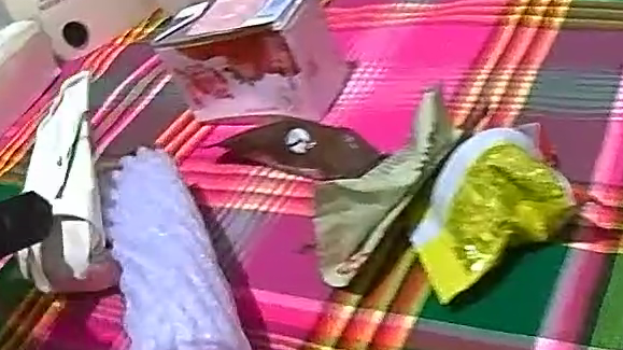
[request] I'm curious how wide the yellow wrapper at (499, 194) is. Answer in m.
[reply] I'd put it at 0.033 m.
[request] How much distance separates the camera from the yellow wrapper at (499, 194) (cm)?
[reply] 18.3 cm from the camera.
